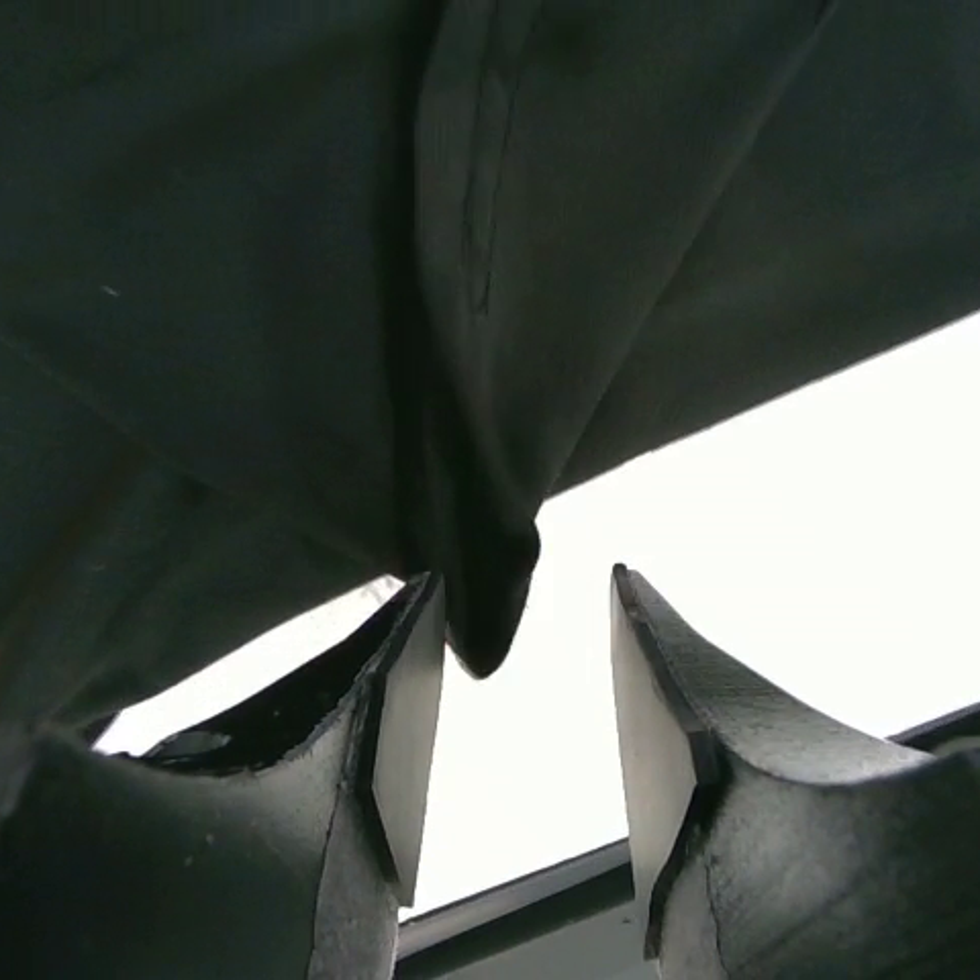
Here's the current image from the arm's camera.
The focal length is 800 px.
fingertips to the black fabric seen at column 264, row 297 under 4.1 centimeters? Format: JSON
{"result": false}
